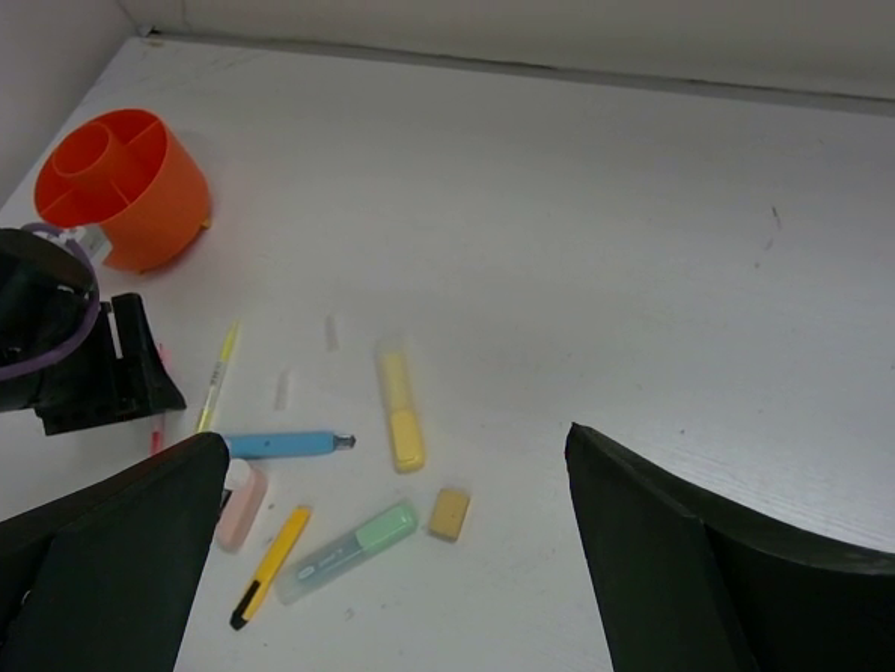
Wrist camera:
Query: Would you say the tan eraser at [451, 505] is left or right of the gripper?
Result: Right!
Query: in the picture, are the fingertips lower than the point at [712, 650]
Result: No.
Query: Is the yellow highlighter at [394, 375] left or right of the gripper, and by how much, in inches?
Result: About 0.5 in to the left.
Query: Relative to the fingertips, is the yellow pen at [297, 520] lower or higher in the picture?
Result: The yellow pen at [297, 520] is lower in the picture.
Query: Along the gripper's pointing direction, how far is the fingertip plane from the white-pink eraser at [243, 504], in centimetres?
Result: Roughly 13.7 cm ahead of the tips.
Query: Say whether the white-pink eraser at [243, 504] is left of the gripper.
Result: Yes.
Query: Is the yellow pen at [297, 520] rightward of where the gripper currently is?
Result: No.
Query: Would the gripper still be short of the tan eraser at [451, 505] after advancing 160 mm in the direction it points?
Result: No.
